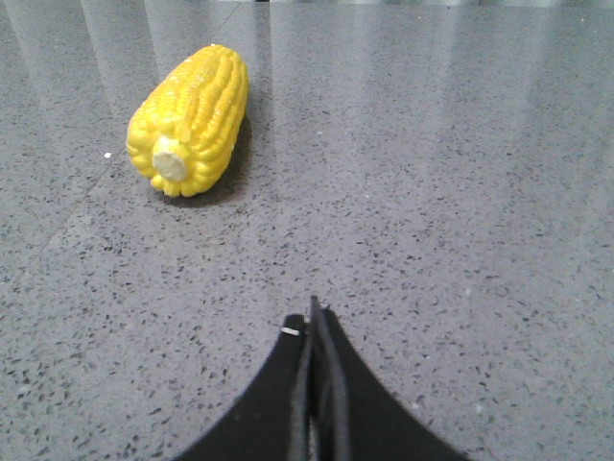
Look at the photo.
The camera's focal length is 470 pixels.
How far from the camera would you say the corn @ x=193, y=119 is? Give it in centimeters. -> 22.6 cm from the camera.
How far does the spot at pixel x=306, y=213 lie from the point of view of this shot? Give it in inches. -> 9.4 in.
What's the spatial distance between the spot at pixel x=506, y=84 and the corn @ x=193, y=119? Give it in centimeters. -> About 28.0 cm.
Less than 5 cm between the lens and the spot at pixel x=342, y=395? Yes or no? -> no
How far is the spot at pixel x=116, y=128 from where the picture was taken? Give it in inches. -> Close to 12.6 in.
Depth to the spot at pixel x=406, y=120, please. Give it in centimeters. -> Maybe 33.1 cm.
